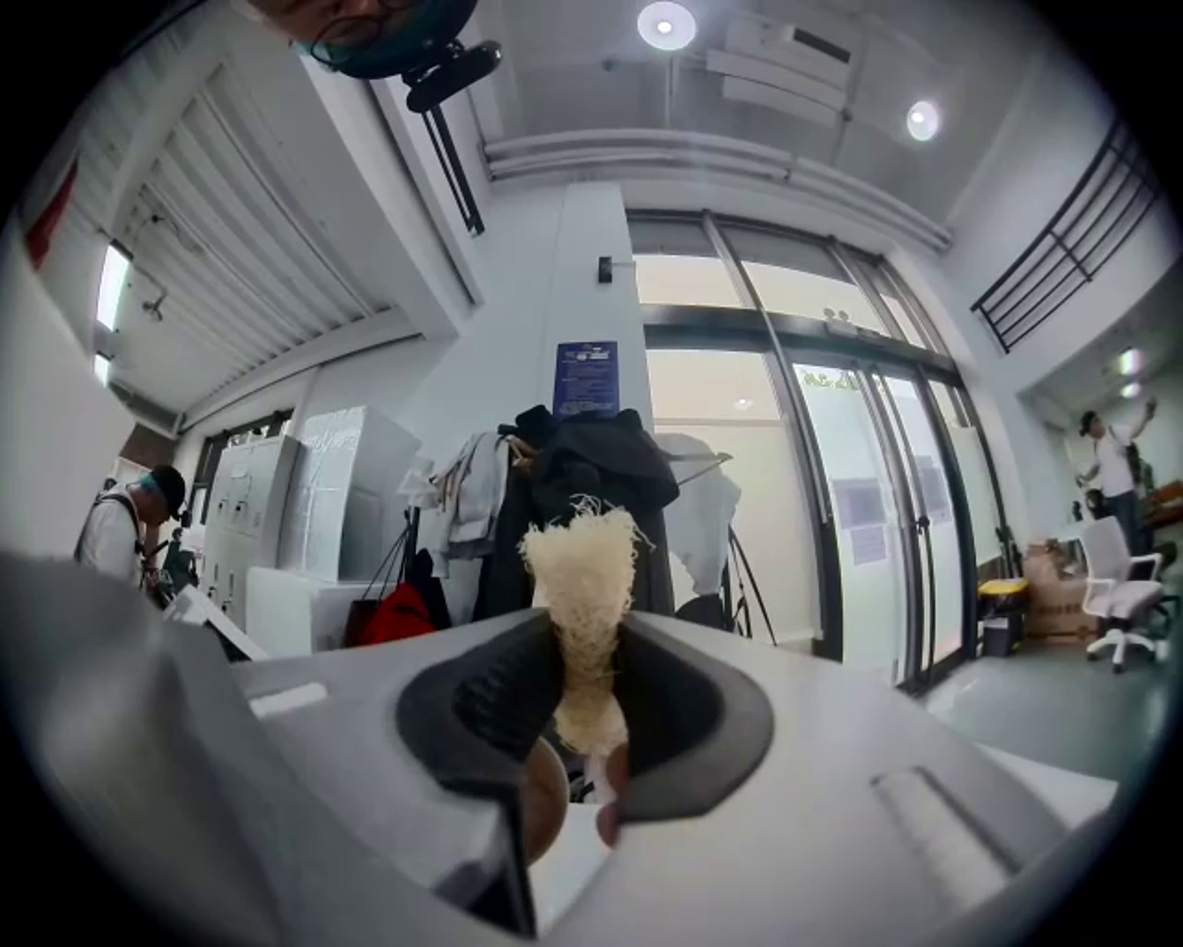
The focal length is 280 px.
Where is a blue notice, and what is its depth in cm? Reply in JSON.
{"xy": [586, 376], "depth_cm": 128.9}
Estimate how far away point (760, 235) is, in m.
2.265
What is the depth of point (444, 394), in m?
1.334
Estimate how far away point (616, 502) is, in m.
0.649
